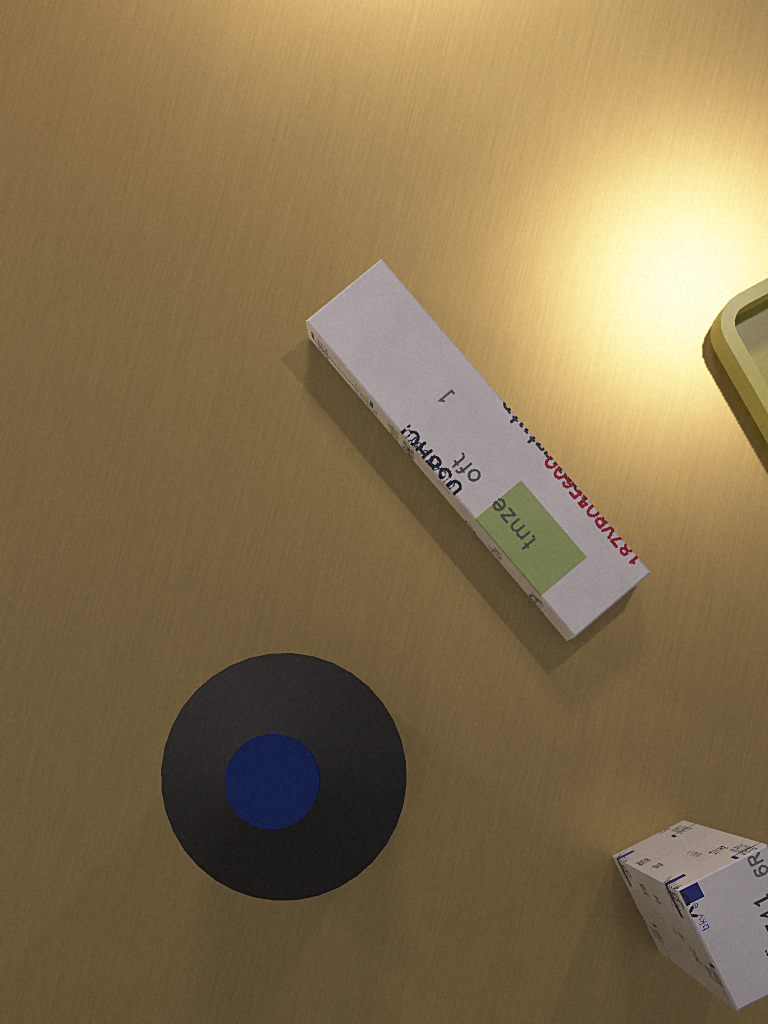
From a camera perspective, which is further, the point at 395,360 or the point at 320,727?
the point at 395,360

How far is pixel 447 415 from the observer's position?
0.90 meters

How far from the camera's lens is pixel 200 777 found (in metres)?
0.66

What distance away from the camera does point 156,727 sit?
92.6cm

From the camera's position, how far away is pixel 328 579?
93.4 cm

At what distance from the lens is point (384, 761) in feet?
2.23

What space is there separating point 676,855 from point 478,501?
7.45 inches

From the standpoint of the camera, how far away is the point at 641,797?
0.92m

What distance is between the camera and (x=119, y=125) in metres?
0.96

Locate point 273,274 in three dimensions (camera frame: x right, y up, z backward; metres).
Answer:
(-0.054, 0.117, -0.951)

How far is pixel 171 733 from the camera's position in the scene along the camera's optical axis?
693 mm

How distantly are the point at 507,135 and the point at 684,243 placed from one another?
10.2 cm

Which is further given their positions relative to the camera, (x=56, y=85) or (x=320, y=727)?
(x=56, y=85)

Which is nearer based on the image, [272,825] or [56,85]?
[272,825]

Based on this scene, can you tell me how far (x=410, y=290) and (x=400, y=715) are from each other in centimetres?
20.7

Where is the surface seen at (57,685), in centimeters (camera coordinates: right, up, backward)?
(-15.6, -8.3, -92.8)

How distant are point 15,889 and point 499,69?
46.3 centimetres

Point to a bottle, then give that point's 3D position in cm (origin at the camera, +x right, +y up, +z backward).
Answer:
(283,776), at (-3.2, -8.4, -61.5)
